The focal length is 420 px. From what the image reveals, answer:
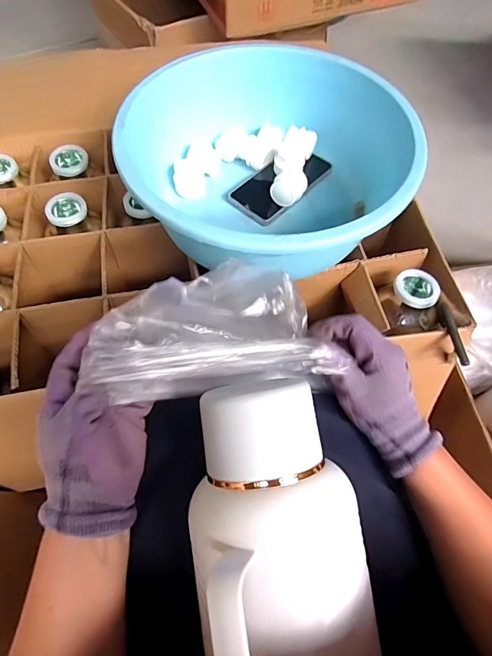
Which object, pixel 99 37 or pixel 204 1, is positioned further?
pixel 99 37

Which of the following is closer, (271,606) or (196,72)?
(271,606)

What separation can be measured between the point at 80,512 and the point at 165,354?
0.124 m

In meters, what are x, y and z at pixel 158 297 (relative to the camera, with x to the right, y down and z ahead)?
(-0.071, -0.024, 0.338)

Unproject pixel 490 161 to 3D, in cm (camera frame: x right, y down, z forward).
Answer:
(82.9, -56.4, 141.4)

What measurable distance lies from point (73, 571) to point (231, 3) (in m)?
1.038

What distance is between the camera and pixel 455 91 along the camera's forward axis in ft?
5.336

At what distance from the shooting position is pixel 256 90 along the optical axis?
611 millimetres

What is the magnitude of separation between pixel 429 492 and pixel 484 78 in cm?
183.8

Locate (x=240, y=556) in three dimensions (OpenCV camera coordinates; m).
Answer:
(-0.003, 0.138, 0.252)

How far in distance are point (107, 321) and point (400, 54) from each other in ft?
6.119

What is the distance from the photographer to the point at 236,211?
0.595m

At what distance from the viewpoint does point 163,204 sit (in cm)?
42.9

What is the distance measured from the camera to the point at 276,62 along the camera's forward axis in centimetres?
58.6

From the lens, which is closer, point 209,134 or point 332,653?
point 332,653

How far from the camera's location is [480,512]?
1.125ft

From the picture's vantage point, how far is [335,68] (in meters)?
0.564

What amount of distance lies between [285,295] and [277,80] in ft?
1.352

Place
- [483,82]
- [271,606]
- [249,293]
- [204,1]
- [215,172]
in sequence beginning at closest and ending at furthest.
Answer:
[271,606] < [249,293] < [215,172] < [204,1] < [483,82]

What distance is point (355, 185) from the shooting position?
24.14 inches

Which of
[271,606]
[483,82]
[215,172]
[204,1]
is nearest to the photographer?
[271,606]

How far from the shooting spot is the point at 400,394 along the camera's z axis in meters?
0.356

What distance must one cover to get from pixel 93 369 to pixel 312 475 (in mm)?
180
